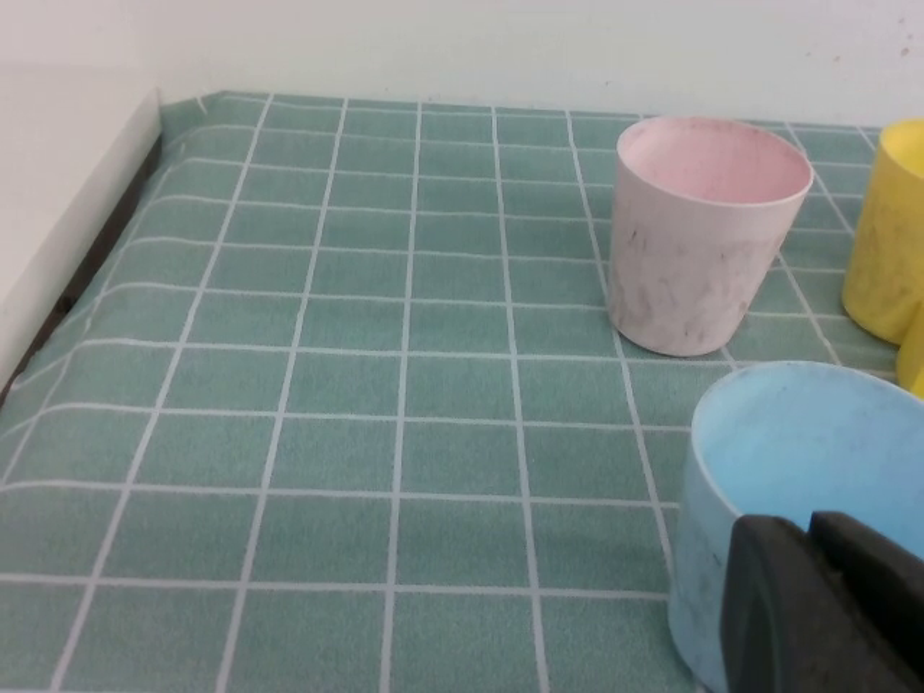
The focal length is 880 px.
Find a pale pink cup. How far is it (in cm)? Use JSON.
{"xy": [708, 256], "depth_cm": 35.4}
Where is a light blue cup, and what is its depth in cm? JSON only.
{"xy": [794, 439], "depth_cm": 27.3}
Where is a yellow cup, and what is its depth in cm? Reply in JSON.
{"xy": [884, 285], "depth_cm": 41.0}
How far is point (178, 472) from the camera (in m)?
0.34
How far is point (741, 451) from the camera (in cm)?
27.1
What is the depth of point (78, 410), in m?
0.36
